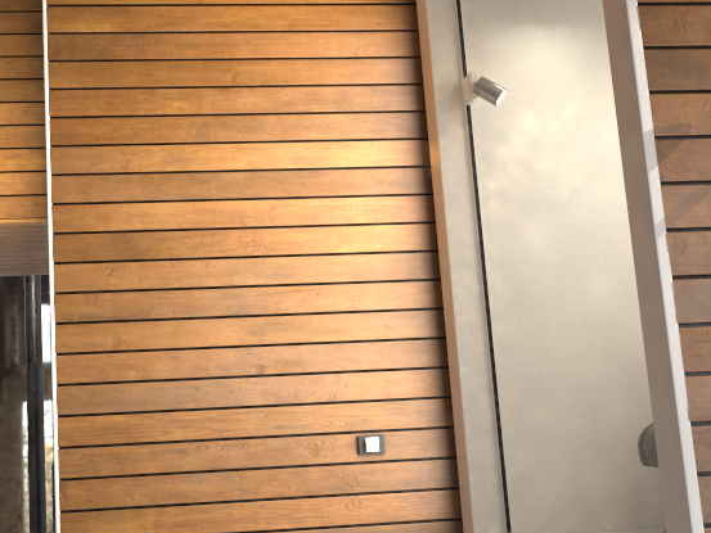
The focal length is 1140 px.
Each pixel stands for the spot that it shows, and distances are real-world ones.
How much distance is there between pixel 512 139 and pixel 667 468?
2.34 m

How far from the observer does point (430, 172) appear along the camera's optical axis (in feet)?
17.5

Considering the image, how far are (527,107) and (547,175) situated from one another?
1.08 feet

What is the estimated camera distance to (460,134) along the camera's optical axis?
17.1ft

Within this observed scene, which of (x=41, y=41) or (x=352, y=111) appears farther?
(x=41, y=41)

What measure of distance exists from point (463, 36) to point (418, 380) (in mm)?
1589

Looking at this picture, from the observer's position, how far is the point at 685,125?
334cm

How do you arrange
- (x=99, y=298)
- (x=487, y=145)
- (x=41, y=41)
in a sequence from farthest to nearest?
(x=41, y=41)
(x=487, y=145)
(x=99, y=298)

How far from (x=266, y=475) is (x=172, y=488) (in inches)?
16.1

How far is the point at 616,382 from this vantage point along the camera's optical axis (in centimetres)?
515

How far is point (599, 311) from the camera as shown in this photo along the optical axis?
5194mm

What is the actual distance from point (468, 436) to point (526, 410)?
0.94 ft

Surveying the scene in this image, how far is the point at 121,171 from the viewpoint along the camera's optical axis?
16.5 feet

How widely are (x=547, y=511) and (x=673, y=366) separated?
6.39 feet

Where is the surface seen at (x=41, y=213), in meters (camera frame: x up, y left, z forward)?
(0.29, 1.71, 6.10)

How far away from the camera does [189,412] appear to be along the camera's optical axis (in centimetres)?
490

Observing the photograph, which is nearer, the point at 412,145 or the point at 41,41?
the point at 412,145

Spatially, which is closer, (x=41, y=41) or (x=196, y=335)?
(x=196, y=335)

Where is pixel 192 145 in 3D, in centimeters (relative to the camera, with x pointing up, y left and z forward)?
(55, 74, 513)

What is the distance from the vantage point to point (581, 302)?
5.18 m

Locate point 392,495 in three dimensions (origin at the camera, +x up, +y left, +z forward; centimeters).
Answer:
(-100, -16, 502)

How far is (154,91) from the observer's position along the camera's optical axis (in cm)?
514

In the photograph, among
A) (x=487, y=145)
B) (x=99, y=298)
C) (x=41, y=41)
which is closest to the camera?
(x=99, y=298)
